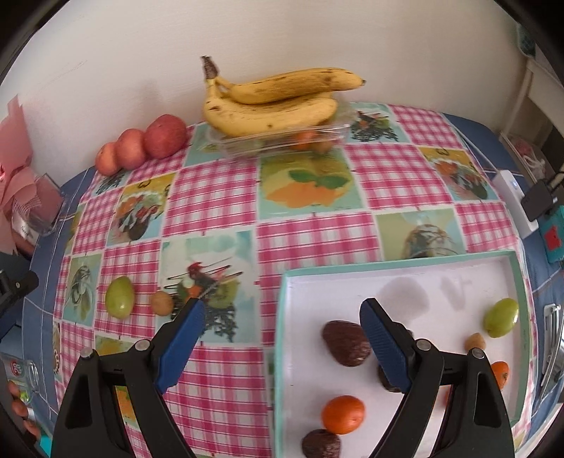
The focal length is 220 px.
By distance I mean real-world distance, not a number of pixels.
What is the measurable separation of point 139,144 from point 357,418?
471 mm

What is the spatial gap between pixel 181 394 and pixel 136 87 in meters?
0.489

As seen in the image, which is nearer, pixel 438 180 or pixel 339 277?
pixel 339 277

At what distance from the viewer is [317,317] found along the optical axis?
0.183 metres

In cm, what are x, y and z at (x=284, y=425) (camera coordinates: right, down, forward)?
(0.3, 16.0, 13.8)

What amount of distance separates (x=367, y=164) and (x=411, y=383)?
0.258 meters

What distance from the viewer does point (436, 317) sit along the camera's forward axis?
164mm

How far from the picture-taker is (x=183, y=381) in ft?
0.557

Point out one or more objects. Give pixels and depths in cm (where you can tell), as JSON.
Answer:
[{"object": "small brown fruit", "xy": [475, 340]}, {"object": "white charger", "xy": [513, 197]}, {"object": "white tray", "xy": [394, 267], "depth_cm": 17.7}, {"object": "green fruit", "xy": [500, 317]}]

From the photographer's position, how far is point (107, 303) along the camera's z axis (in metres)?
0.180

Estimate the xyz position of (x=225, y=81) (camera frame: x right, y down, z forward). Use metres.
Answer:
(-0.073, -0.208, 0.218)

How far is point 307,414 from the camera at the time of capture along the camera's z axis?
0.474 ft

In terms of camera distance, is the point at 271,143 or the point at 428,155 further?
the point at 428,155

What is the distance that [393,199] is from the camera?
220 mm

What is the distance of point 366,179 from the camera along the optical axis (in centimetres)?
23.8

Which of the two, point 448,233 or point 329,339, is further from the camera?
point 448,233

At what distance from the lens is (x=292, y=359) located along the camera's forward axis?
0.169m

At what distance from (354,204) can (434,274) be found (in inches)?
4.60
